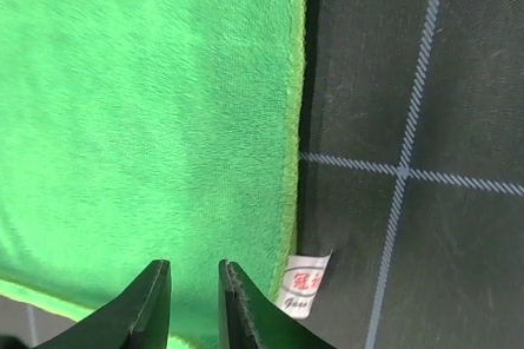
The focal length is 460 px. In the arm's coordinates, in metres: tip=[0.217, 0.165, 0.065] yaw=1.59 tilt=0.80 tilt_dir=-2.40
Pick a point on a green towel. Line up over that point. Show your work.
Green towel: at (98, 86)
Going straight down, the gripper lands at: (255, 235)
Offset right in the picture ~ -0.084 m
Offset up in the picture ~ 0.055 m
Picture right, in the arm's axes = (cos(yaw), sin(yaw)) = (cos(1.59), sin(1.59)) = (-0.019, 1.000)
Picture up, in the arm's axes = (-sin(yaw), cos(yaw)) = (-1.000, -0.019)
Move = offset right * picture right + offset up * picture up = -0.084 * (-0.019, 1.000) + 0.055 * (-1.000, -0.019) = (-0.053, -0.085) m
New position = tip + move = (0.217, 0.165) + (-0.053, -0.085) = (0.164, 0.080) m
Length of the move = sqrt((-0.053)**2 + (-0.085)**2) = 0.100 m
Lined up already (within 0.02 m)? 0.100 >= 0.02, so no
